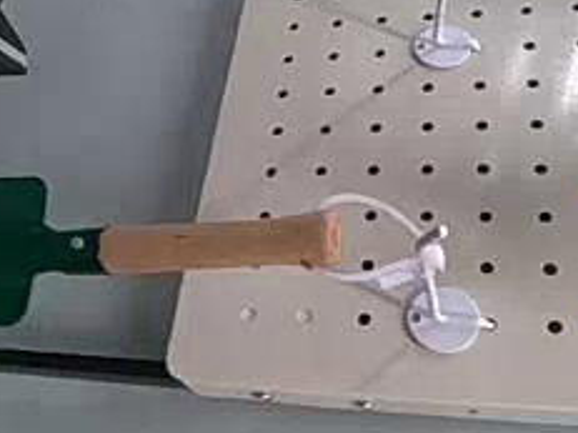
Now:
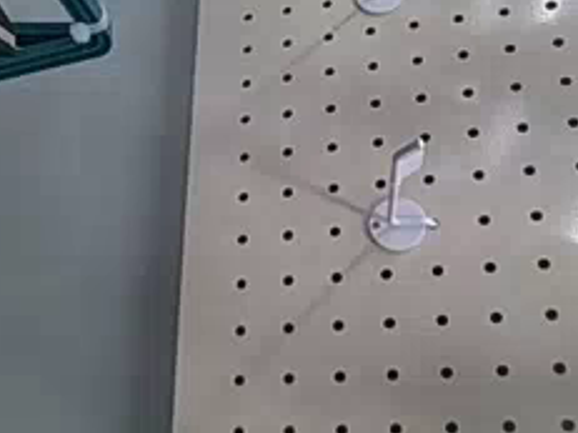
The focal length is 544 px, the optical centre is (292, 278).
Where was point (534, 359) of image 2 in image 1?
[574, 159]
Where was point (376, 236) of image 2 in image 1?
[420, 55]
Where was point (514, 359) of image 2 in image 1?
[553, 159]
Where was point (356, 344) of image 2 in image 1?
[392, 144]
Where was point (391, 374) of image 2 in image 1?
[426, 169]
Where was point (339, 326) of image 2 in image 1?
[376, 129]
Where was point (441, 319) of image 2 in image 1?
[481, 124]
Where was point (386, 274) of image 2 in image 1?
[427, 87]
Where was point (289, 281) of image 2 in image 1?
[330, 92]
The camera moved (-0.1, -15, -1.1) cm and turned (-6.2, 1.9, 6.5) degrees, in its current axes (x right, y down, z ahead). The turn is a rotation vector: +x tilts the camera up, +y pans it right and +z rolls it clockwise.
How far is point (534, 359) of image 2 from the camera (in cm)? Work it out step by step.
Same point in image 1: (574, 159)
Lens distortion: small
Without the rotation = (574, 159) rotated by (6.2, -1.9, -6.5) degrees = (542, 67)
Shift in y = 67 - 359 = -292 px
Pixels from centre = 67 - 278 = -211 px
Depth = (focal length × move down - pixels from centre × move ahead) / shift = (544 × (-15) - (-211) × (-1.1)) / (-292) = (-8160 - 232.1) / (-292) = -8392.1 / (-292) = 28.7 cm
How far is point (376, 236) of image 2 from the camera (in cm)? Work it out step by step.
Same point in image 1: (420, 55)
Lens distortion: small
Without the rotation = (420, 55) rotated by (6.2, -1.9, -6.5) degrees = (377, -28)
Shift in y = -28 - 236 = -264 px
Pixels from centre = -28 - 278 = -306 px
Depth = (focal length × move down - pixels from centre × move ahead) / shift = (544 × (-15) - (-306) × (-1.1)) / (-264) = (-8160 - 336.6) / (-264) = -8496.6 / (-264) = 32.2 cm
